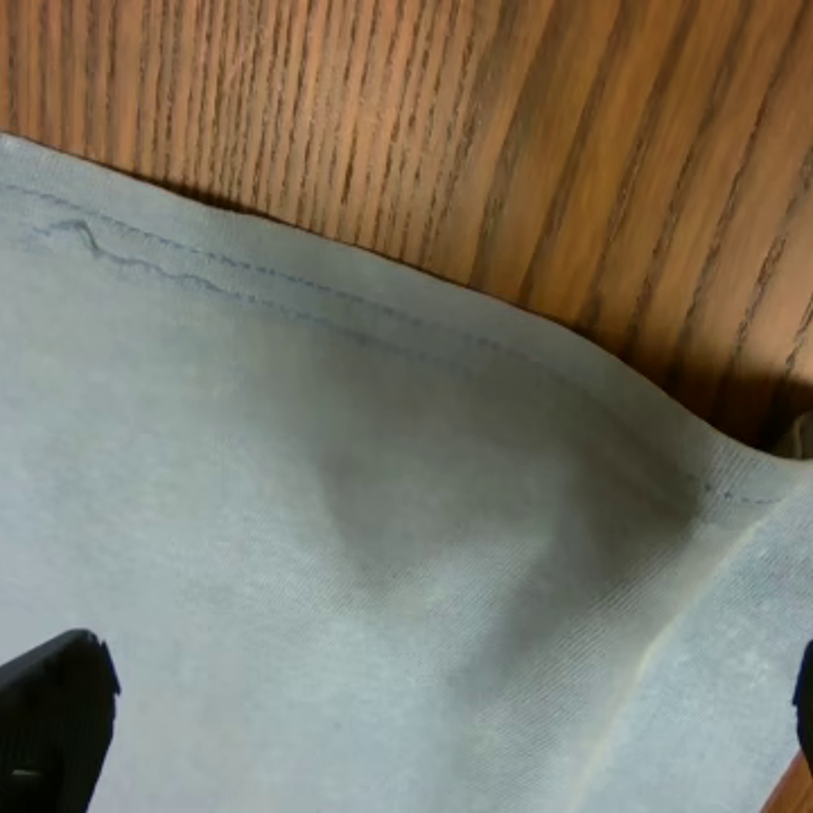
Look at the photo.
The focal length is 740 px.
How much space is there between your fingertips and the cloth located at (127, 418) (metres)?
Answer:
Roughly 0.098 m
